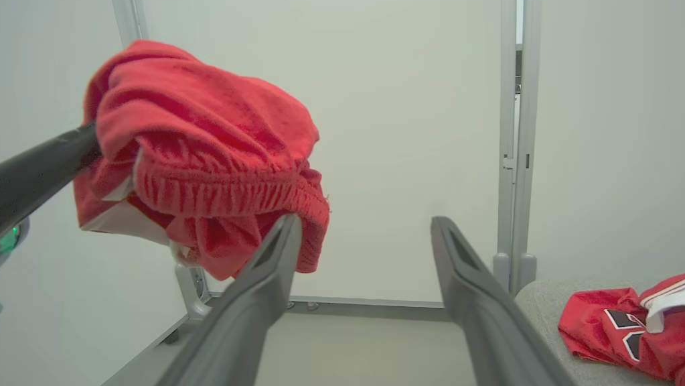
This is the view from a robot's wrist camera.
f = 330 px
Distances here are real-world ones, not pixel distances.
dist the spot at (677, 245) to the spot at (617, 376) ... 65.6 centimetres.
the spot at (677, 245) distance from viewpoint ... 72.2 centimetres.
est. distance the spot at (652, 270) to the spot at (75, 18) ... 150.4 centimetres.
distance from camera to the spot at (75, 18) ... 76.5 centimetres.
